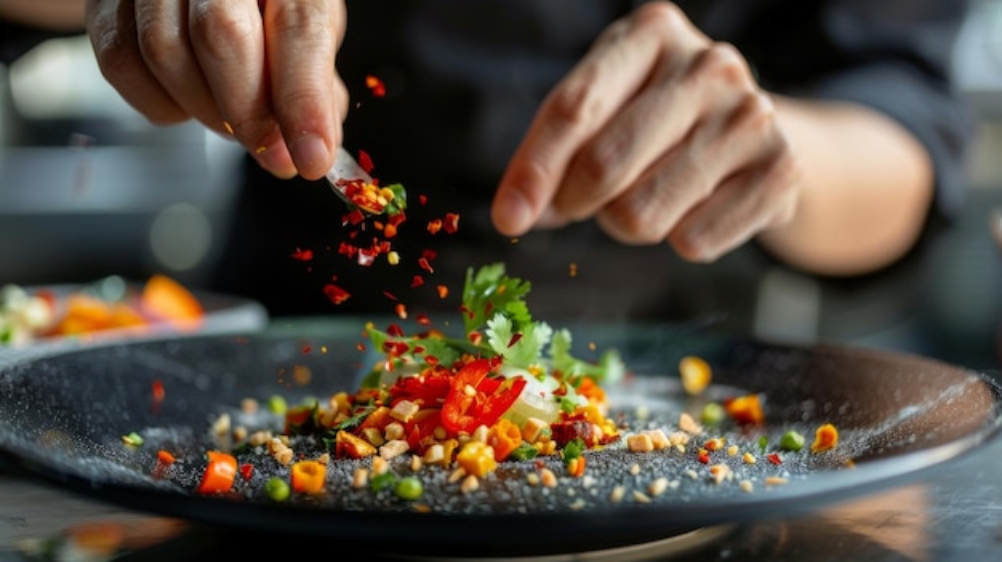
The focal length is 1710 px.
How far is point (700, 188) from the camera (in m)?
0.836
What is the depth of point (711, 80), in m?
0.835
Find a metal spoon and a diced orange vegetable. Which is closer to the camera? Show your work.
Metal spoon: at (348, 176), depth ≈ 69.7 cm
Diced orange vegetable: at (170, 301), depth ≈ 99.0 cm
Depths: 69.7 < 99.0
Closer to the camera: metal spoon
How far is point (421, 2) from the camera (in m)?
1.074
